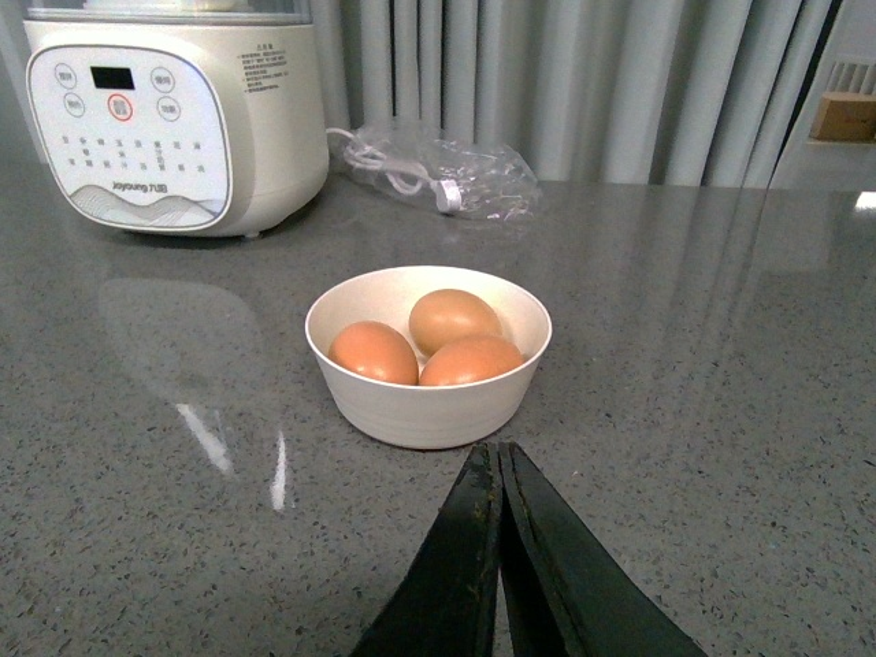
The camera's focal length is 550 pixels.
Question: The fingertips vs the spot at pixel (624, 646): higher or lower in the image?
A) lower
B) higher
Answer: B) higher

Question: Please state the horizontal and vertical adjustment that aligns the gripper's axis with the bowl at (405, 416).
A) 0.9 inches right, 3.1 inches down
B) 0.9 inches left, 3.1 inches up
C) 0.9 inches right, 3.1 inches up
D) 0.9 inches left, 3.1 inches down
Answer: D) 0.9 inches left, 3.1 inches down

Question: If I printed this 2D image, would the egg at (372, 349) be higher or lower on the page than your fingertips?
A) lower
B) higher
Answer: B) higher

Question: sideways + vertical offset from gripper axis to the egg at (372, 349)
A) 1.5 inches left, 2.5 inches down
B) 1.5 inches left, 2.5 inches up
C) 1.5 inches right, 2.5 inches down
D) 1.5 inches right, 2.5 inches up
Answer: A) 1.5 inches left, 2.5 inches down

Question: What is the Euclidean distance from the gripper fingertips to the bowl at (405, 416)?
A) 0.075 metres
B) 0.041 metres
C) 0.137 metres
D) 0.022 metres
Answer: C) 0.137 metres

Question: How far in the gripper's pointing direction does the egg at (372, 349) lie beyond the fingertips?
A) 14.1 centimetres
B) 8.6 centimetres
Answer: A) 14.1 centimetres

